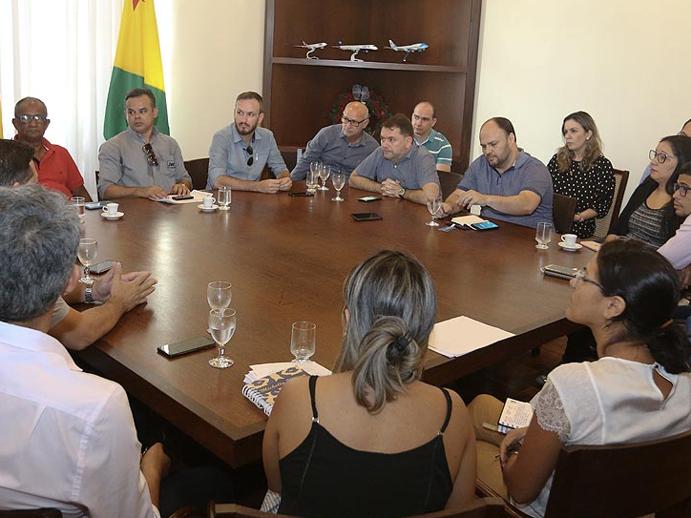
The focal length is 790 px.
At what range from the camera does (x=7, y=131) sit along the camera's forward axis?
5590 millimetres

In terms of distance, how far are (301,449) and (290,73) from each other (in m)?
5.67

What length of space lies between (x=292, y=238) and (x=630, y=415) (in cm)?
208

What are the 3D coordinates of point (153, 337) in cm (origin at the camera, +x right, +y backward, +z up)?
(-58, -238, -24)

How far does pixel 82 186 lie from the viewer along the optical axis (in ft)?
17.2

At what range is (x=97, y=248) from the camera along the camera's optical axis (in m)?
3.10

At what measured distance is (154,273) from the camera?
299 centimetres

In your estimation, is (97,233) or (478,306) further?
(97,233)

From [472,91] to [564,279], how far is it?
12.1 feet

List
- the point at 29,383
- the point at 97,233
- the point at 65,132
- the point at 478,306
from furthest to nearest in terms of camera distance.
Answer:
1. the point at 65,132
2. the point at 97,233
3. the point at 478,306
4. the point at 29,383

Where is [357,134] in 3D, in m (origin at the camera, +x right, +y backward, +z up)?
(0.09, -5.75, 0.91)

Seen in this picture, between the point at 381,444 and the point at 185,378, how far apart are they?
0.72 metres

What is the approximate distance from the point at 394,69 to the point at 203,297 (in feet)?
15.1

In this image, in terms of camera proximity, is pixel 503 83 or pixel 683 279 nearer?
pixel 683 279

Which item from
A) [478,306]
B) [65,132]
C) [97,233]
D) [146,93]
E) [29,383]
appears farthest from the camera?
[65,132]

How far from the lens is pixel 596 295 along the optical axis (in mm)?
2039

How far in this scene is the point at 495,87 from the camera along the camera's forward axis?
6615mm

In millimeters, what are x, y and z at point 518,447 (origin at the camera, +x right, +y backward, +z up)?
(460, -2109, -502)

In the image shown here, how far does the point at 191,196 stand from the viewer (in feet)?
14.7

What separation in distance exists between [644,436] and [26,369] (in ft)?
4.50

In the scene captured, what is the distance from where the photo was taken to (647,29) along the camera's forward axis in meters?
5.68

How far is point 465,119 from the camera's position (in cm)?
668
